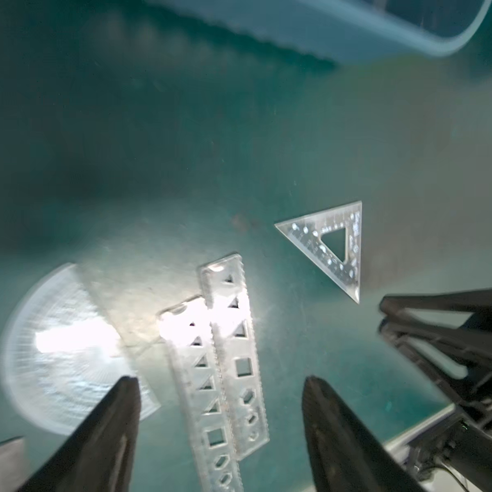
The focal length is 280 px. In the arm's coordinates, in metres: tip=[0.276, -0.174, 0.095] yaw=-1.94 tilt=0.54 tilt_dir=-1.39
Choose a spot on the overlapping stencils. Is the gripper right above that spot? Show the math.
Overlapping stencils: pixel (234, 346)
Where the gripper would land: (161, 303)
Gap right in the image ≈ 0.050 m
Gap up in the image ≈ -0.042 m
Image right, in the arm's axes = (cos(yaw), sin(yaw)) = (cos(-1.94), sin(-1.94)) = (-0.361, -0.933)
Image up, in the arm's axes = (-sin(yaw), cos(yaw)) = (0.933, -0.361)
Move = gap right × image right + gap up × image up = 0.050 × (-0.361, -0.933) + (-0.042) × (0.933, -0.361) = (-0.057, -0.031) m
Target = tip + move = (0.276, -0.174) + (-0.057, -0.031) = (0.219, -0.205) m
Length of the move = √((-0.057)² + (-0.031)²) = 0.065 m
Lined up (within 0.02 m)? 0.065 ≥ 0.02, so no
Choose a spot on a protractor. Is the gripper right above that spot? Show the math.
Protractor: pixel (55, 362)
Where the gripper would land: (161, 303)
Gap right in the image ≈ -0.059 m
Gap up in the image ≈ -0.021 m
Image right, in the arm's axes = (cos(yaw), sin(yaw)) = (cos(-1.94), sin(-1.94)) = (-0.361, -0.933)
Image up, in the arm's axes = (-sin(yaw), cos(yaw)) = (0.933, -0.361)
Move = gap right × image right + gap up × image up = -0.059 × (-0.361, -0.933) + (-0.021) × (0.933, -0.361) = (0.002, 0.063) m
Target = tip + move = (0.276, -0.174) + (0.002, 0.063) = (0.278, -0.111) m
Length of the move = √(0.002² + 0.063²) = 0.063 m
Lined up (within 0.02 m)? 0.063 ≥ 0.02, so no
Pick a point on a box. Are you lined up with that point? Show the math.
Box: pixel (408, 29)
Where the gripper would land: (161, 303)
Gap right in the image ≈ 0.099 m
Gap up in the image ≈ 0.130 m
Image right, in the arm's axes = (cos(yaw), sin(yaw)) = (cos(-1.94), sin(-1.94)) = (-0.361, -0.933)
Image up, in the arm's axes = (-sin(yaw), cos(yaw)) = (0.933, -0.361)
Move = gap right × image right + gap up × image up = 0.099 × (-0.361, -0.933) + 0.130 × (0.933, -0.361) = (0.086, -0.139) m
Target = tip + move = (0.276, -0.174) + (0.086, -0.139) = (0.362, -0.313) m
Length of the move = √(0.086² + (-0.139)²) = 0.163 m
Lined up (within 0.02 m)? 0.163 ≥ 0.02, so no
